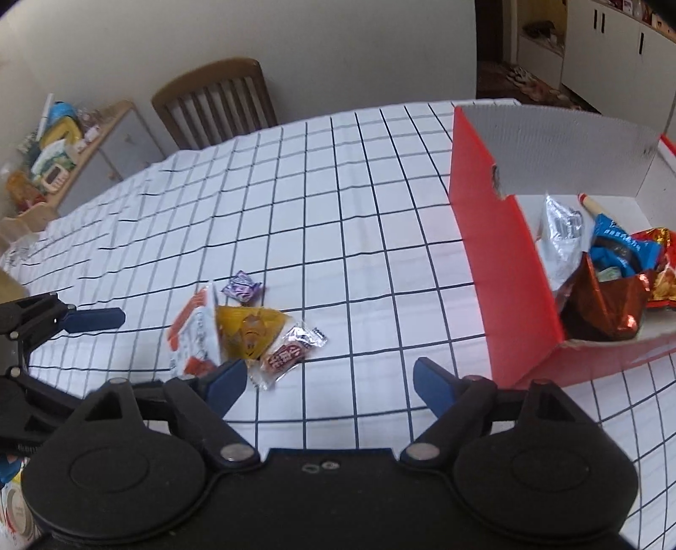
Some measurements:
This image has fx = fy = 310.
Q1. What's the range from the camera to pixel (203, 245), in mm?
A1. About 329mm

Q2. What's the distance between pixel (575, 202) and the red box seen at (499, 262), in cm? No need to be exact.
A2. About 19cm

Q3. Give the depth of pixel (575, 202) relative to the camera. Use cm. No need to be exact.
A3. About 25cm

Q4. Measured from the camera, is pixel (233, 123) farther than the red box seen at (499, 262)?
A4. Yep

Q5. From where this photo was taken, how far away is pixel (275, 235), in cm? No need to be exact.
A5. About 31cm

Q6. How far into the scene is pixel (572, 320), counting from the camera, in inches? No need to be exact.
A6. About 6in

